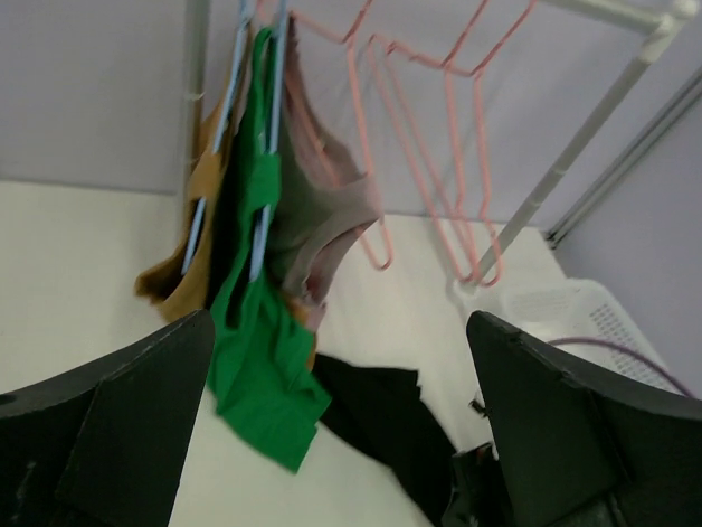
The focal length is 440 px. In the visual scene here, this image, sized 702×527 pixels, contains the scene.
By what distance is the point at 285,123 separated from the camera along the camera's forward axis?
54.7 cm

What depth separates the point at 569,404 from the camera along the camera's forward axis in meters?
0.086

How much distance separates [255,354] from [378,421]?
0.196m

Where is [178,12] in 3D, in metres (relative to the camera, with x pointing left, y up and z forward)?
(0.223, 0.323, 0.560)

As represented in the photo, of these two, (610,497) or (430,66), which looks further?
(430,66)

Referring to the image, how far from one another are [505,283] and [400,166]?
332 mm

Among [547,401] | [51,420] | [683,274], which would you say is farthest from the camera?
[683,274]

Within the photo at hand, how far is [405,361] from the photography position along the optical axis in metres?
0.710

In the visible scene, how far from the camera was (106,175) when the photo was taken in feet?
2.398

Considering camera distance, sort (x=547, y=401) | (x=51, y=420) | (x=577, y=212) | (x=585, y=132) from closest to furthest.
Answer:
(x=51, y=420) → (x=547, y=401) → (x=585, y=132) → (x=577, y=212)

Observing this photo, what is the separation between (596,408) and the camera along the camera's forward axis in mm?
77

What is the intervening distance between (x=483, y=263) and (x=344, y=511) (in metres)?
0.453

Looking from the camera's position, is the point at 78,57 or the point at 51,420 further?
the point at 78,57

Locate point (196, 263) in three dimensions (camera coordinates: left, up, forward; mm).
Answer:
(154, 0, 431)

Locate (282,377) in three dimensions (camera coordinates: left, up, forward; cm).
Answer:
(9.3, -15.4, 58.6)

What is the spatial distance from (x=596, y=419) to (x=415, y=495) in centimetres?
56.6

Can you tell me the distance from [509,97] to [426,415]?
55.2 cm

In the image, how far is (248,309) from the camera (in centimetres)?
46.9

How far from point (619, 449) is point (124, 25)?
68.2 cm

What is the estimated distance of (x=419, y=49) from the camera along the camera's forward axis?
25.96 inches

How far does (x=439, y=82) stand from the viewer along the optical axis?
0.711 m

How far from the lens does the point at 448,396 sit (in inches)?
27.24

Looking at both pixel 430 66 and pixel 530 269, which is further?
pixel 530 269
